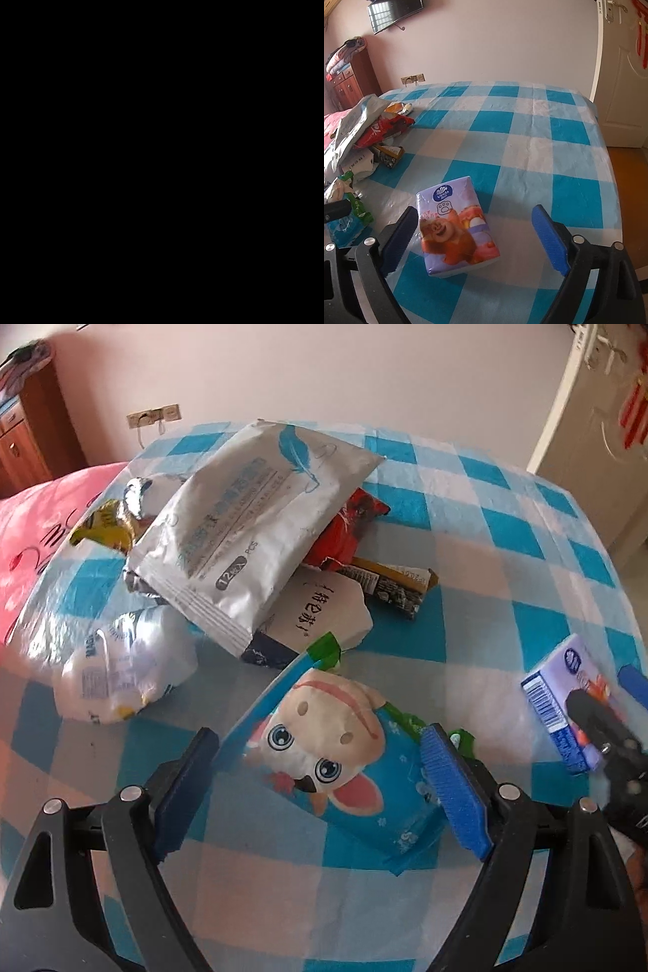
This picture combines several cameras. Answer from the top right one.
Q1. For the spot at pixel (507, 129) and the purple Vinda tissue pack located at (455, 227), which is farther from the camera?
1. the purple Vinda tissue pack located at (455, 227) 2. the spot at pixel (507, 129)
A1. 2

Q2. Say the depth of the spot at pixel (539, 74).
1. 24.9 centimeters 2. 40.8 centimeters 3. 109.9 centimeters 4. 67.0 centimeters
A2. 3

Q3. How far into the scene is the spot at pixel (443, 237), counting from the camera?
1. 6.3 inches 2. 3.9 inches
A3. 2

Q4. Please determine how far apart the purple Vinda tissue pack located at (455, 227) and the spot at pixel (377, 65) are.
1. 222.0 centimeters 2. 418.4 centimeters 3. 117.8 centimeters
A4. 1

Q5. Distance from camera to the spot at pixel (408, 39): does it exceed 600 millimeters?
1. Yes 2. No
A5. 1

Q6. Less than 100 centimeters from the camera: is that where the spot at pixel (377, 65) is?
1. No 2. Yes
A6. 1

